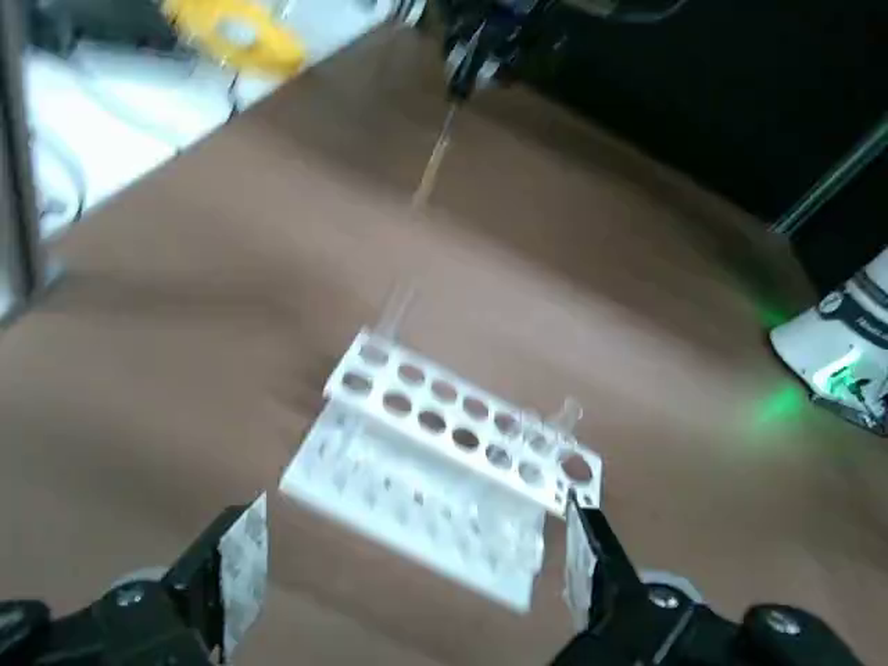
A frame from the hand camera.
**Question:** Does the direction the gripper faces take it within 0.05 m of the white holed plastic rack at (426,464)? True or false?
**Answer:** False

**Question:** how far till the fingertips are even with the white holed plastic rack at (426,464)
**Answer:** About 286 mm

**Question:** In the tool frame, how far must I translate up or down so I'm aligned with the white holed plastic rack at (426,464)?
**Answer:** 90 mm down

